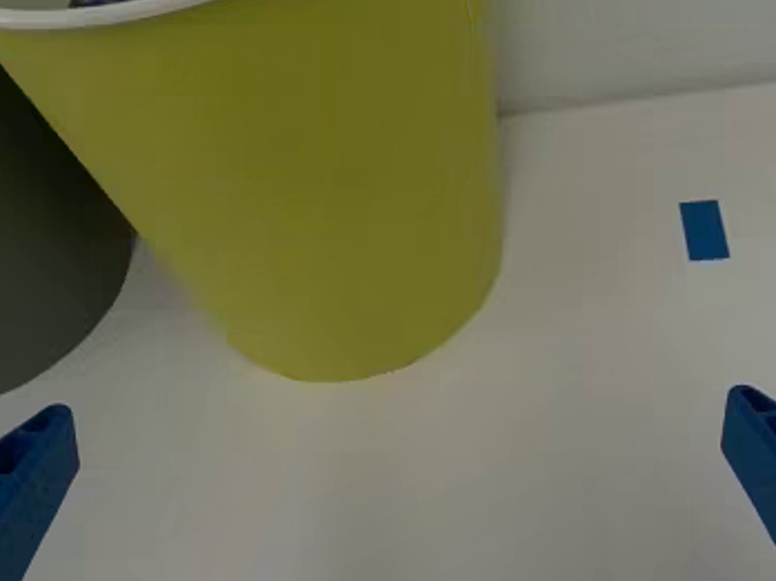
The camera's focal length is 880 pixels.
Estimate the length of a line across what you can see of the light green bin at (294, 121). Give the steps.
Physical size ≈ 17.7 cm
Edge pixels: (1, 63), (492, 50)
Apparent size = √((492 - 1)² + (63 - 50)²) = 491 px
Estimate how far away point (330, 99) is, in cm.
27.9
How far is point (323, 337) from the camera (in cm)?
38.0
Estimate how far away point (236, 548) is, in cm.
36.3
